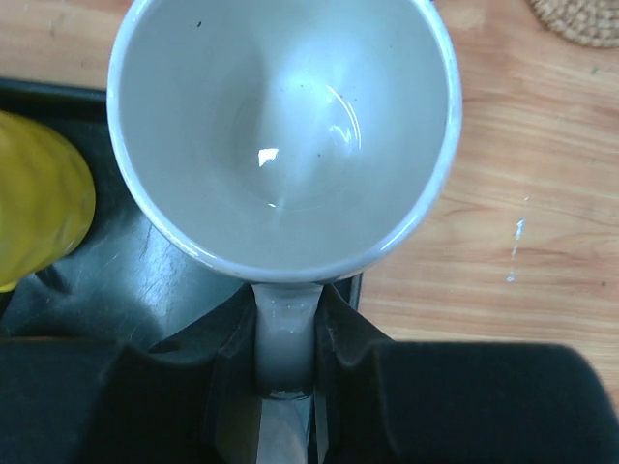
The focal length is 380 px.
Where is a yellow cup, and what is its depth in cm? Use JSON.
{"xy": [45, 179], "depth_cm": 16.2}
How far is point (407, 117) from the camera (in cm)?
11.2
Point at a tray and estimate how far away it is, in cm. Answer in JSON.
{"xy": [128, 287], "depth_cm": 22.5}
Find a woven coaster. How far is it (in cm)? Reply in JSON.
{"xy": [587, 23], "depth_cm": 21.6}
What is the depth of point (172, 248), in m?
0.223
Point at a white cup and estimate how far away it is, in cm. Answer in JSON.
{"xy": [284, 130], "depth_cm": 14.4}
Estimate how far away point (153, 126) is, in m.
0.103
